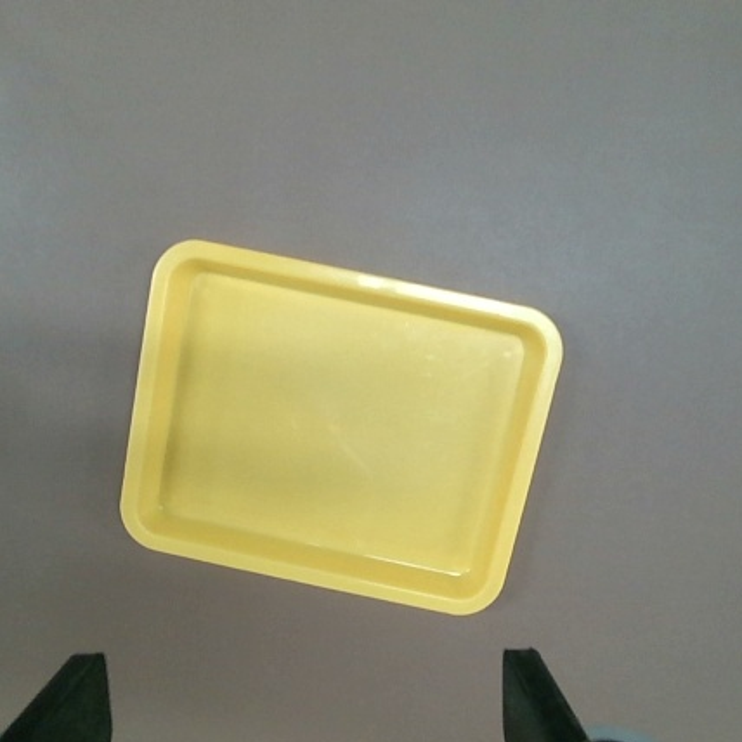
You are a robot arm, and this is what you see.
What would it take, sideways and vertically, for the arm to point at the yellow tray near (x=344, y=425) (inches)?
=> 0.3 in to the right, 0.2 in up.
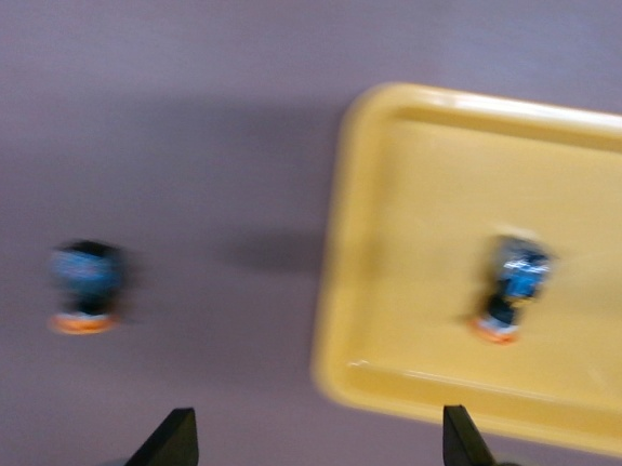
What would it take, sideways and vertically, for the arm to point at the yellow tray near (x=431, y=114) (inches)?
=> 2.8 in to the right, 5.8 in up.
